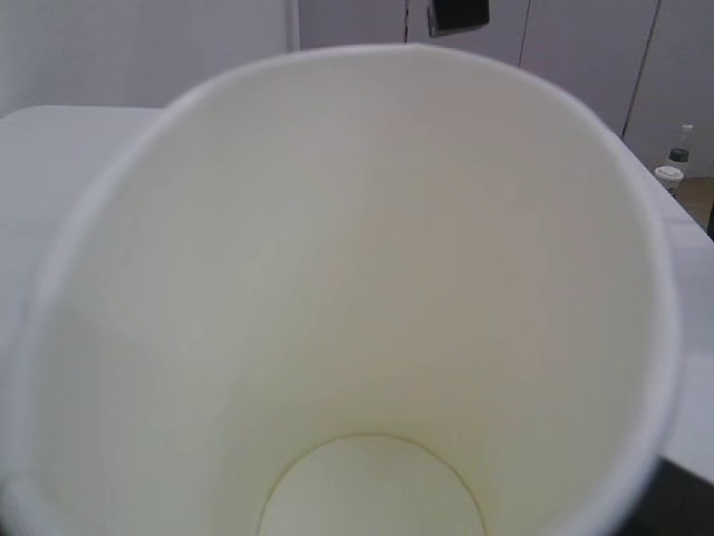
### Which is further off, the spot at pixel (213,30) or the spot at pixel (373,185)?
the spot at pixel (213,30)

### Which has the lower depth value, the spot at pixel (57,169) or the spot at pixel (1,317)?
the spot at pixel (1,317)

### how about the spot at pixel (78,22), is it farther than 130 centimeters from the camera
no

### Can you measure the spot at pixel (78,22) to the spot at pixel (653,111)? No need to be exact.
166 centimeters

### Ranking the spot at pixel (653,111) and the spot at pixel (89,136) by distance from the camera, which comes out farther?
the spot at pixel (653,111)

